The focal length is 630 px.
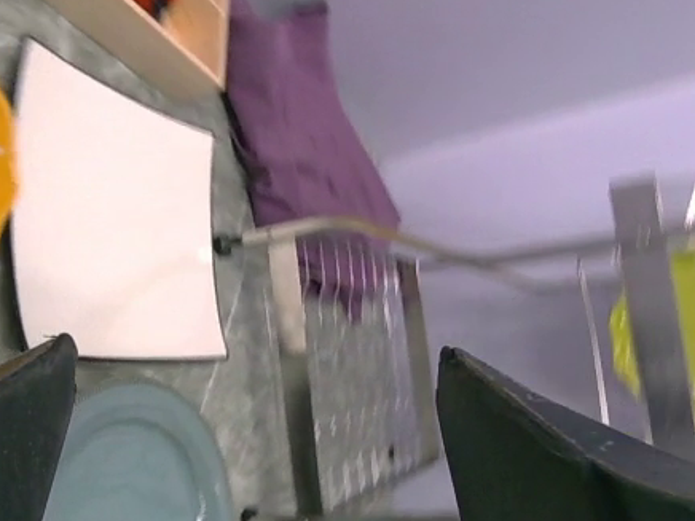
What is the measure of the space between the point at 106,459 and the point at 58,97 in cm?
25.1

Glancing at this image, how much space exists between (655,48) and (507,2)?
0.757 feet

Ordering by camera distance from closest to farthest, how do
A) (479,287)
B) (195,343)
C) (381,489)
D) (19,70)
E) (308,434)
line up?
(19,70), (195,343), (308,434), (381,489), (479,287)

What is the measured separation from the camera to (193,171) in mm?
551

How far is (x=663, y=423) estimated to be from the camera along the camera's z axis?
44.4 centimetres

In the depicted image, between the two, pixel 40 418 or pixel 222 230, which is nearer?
pixel 40 418

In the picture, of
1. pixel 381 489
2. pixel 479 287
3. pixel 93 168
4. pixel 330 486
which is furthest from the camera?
pixel 479 287

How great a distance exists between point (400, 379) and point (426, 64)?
17.45 inches

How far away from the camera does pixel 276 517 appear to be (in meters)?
0.554

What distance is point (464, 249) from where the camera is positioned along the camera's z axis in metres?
0.998

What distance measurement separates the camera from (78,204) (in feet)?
1.387

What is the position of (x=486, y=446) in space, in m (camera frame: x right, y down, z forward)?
(0.025, 0.033, 0.113)

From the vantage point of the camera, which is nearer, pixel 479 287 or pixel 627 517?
pixel 627 517

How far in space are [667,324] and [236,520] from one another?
0.384 metres

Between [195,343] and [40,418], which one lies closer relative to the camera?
[40,418]

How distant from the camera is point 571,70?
2.926 feet

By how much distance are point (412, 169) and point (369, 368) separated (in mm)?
368

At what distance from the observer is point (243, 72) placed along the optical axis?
2.054ft

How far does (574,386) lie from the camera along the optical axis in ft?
2.824

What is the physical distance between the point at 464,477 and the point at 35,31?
44.7 centimetres

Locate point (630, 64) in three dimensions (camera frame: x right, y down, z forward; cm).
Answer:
(37.6, -26.2, 88.4)

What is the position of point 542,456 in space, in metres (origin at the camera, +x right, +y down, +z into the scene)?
(0.027, 0.028, 0.090)

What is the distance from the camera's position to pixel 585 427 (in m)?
0.098
